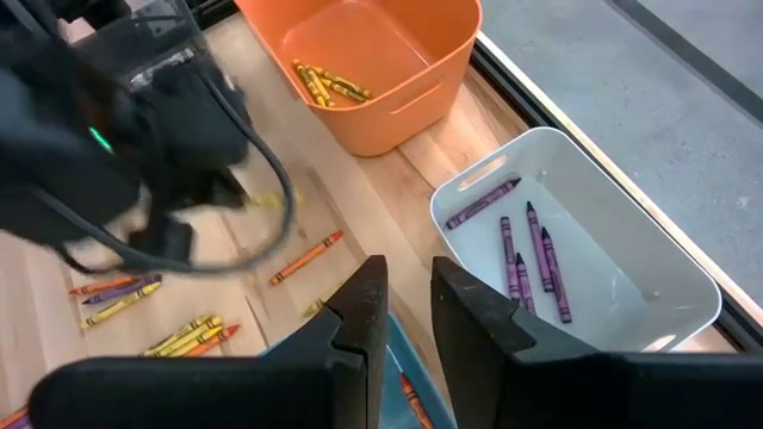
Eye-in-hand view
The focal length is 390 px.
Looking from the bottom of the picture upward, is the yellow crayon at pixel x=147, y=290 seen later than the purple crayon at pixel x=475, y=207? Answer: No.
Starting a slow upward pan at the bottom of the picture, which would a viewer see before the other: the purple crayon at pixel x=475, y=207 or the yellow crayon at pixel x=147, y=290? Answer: The yellow crayon.
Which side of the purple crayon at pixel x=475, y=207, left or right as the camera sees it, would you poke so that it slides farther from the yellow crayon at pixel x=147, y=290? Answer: Left.
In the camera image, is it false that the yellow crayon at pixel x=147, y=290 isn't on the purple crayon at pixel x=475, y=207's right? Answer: No.
